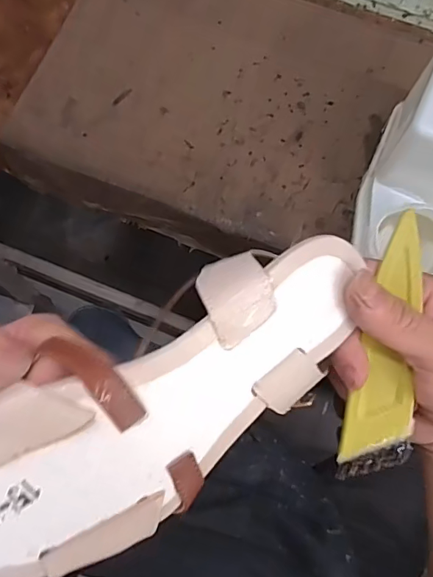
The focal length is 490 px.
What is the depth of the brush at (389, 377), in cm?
24.6
